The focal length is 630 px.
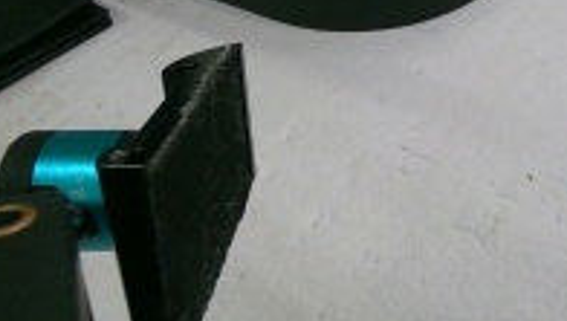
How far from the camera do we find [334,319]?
183 mm

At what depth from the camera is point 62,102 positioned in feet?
0.898

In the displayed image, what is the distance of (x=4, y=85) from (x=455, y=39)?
191mm

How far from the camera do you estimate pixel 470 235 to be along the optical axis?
193 mm

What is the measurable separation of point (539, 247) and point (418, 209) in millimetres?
40

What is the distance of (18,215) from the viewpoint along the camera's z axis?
75 mm

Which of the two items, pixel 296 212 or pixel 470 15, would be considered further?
pixel 470 15

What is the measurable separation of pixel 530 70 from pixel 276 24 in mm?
116

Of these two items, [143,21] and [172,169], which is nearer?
[172,169]

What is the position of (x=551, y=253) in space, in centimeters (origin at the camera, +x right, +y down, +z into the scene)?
(8.1, 2.8, 18.3)

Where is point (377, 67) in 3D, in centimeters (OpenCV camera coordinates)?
(3.9, -3.8, 25.6)

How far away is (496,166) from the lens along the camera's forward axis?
21.0cm

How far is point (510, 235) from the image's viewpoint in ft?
0.623

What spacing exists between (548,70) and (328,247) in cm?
11.7

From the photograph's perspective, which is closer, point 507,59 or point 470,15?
point 507,59

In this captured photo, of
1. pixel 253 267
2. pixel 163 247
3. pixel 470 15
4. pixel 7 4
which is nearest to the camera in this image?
pixel 163 247

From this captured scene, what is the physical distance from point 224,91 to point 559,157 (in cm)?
15.2

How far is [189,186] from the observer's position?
8.5cm

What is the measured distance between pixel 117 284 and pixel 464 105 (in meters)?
0.135

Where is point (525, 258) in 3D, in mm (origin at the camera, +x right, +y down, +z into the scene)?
(73, 30, 184)

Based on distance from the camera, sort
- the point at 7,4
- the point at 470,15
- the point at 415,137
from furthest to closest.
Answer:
the point at 7,4, the point at 470,15, the point at 415,137

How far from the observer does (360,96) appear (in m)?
0.246

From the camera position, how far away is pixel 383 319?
180 mm
